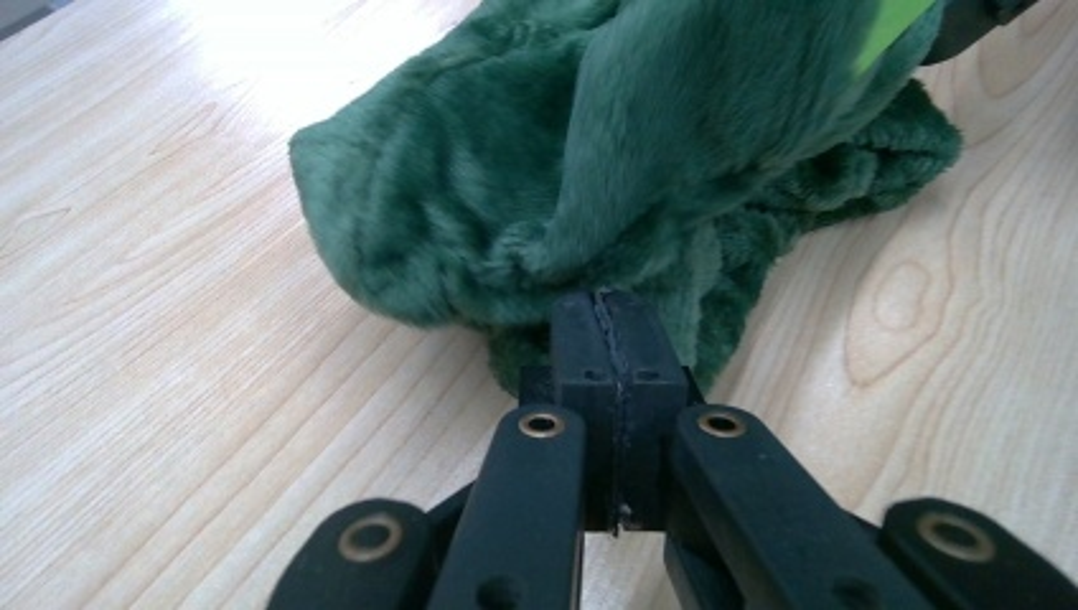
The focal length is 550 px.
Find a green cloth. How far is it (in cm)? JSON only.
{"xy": [616, 146], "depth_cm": 10.0}
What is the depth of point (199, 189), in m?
0.22
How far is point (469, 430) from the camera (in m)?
0.15
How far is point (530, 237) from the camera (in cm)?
10.9
